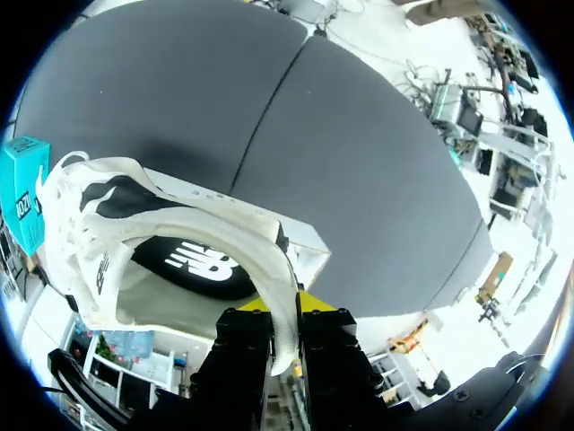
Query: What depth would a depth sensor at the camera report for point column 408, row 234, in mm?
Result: 490
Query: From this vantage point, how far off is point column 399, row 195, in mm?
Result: 419
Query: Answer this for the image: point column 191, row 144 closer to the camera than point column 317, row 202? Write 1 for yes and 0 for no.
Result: 1
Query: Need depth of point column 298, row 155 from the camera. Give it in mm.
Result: 333
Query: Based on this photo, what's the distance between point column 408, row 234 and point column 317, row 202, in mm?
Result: 333
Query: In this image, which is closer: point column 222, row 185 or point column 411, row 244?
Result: point column 222, row 185
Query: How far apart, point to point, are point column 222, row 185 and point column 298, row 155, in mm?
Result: 148
